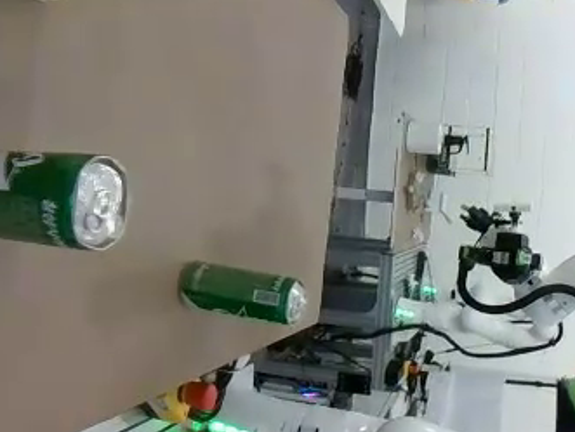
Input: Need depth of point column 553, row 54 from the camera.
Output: 426.8 centimeters
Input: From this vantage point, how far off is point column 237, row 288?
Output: 65.7 centimeters
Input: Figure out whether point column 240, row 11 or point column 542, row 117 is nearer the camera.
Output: Point column 240, row 11
